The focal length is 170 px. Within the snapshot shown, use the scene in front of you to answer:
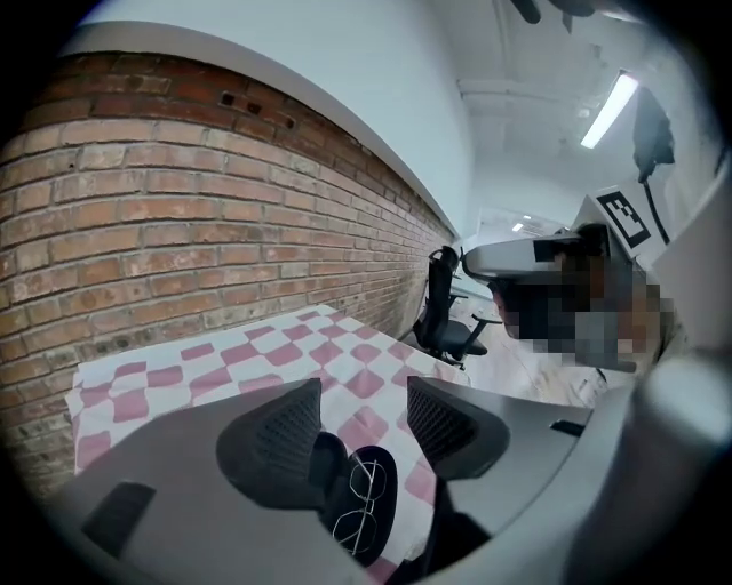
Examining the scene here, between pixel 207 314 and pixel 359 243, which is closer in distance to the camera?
pixel 207 314

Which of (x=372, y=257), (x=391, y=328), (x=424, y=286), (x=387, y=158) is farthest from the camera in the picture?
(x=424, y=286)

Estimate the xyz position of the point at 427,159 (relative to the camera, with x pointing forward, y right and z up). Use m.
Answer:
(0.798, 0.350, 0.762)

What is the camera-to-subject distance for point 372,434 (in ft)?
0.790

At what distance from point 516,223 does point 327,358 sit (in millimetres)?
6426

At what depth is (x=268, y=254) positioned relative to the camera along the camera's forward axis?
46.8 centimetres

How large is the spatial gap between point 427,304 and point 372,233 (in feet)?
2.404

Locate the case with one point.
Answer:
[387, 478]

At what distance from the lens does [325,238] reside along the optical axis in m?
0.624

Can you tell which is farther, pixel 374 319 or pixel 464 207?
pixel 464 207

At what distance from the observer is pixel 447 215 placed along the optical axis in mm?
1449

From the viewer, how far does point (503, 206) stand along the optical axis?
2093 mm

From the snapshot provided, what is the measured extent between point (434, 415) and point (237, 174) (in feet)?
1.833

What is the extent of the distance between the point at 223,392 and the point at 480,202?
3.361 metres

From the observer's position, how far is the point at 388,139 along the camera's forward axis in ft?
1.666

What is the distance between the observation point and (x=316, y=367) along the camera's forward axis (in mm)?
370

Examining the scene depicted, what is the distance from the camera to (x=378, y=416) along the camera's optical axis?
277 mm

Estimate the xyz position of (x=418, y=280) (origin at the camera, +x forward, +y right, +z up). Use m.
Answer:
(1.720, 0.542, 0.140)
